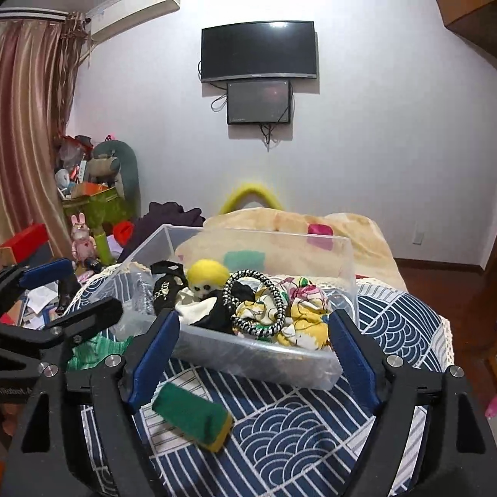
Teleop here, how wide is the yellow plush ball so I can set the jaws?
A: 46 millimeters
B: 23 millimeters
A
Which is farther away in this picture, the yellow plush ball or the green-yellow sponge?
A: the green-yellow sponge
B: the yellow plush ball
B
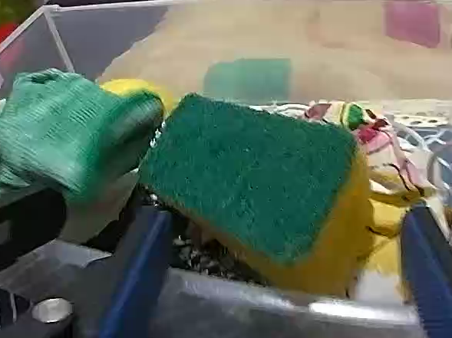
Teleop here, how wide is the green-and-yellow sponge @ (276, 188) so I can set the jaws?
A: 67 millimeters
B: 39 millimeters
B
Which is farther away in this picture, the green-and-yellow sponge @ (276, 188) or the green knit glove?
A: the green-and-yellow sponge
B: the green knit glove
B
